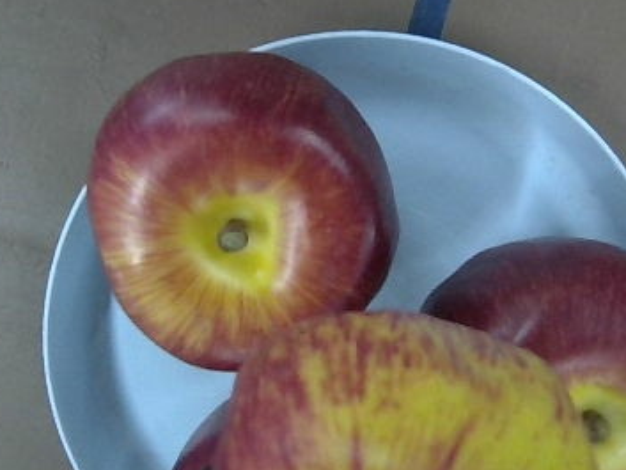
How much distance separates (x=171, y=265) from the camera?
0.184m

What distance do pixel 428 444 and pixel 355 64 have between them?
5.44 inches

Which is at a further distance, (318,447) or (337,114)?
(337,114)

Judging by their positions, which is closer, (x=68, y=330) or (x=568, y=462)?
(x=568, y=462)

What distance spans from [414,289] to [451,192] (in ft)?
0.105

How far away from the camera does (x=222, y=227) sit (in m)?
0.184

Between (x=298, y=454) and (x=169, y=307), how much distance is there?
0.079 meters

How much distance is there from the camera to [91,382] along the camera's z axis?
25.5 centimetres

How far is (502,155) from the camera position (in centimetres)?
24.0

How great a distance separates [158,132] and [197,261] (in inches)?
1.18

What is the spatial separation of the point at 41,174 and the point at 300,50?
0.092 metres

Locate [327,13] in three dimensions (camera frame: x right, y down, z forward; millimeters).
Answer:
(4, -66, 240)

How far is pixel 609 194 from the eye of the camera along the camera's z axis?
0.232m

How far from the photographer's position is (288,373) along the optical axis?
0.405ft

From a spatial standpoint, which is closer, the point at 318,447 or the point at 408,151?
the point at 318,447

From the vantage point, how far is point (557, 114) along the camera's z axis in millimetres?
227

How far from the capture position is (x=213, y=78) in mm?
185

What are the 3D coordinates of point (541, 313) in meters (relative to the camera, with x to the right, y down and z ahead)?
(0.053, 0.018, 0.189)

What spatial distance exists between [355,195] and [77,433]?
0.412 feet

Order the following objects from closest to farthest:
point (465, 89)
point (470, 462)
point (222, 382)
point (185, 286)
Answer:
point (470, 462), point (185, 286), point (465, 89), point (222, 382)

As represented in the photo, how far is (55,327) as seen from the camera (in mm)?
245

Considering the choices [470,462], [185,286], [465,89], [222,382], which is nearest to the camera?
[470,462]

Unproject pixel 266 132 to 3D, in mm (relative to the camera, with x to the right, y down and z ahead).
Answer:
(-10, -23, 179)
